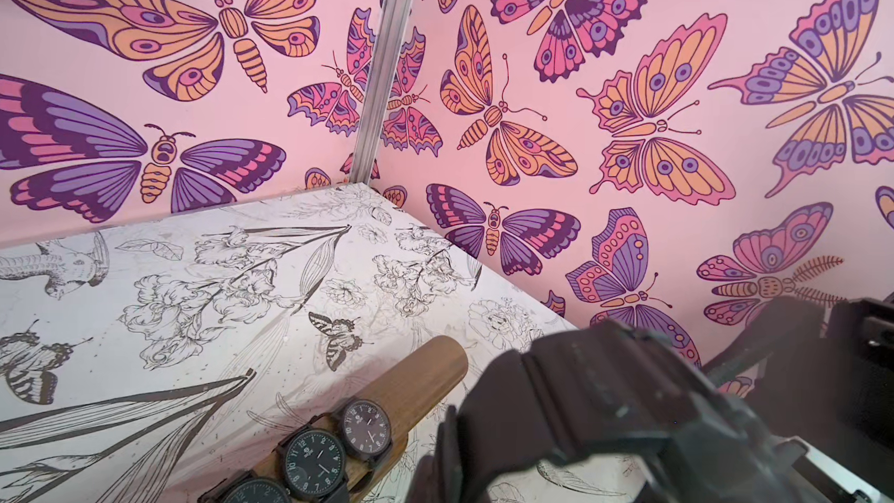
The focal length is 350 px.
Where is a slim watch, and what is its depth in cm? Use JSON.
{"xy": [363, 422], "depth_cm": 26.4}
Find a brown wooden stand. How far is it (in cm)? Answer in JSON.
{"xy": [409, 389], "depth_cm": 31.1}
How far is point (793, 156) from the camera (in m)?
0.47
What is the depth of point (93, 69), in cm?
38.7
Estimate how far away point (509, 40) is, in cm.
60.9
